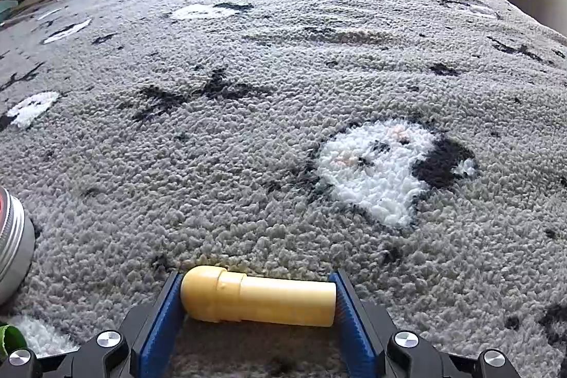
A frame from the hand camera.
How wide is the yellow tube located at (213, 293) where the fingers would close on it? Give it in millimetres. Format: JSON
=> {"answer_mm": 15}
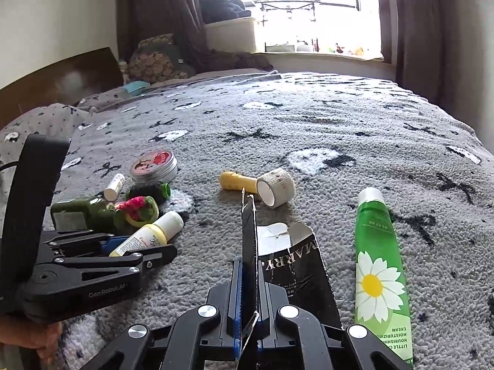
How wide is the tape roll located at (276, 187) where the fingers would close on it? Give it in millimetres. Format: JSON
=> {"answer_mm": 38}
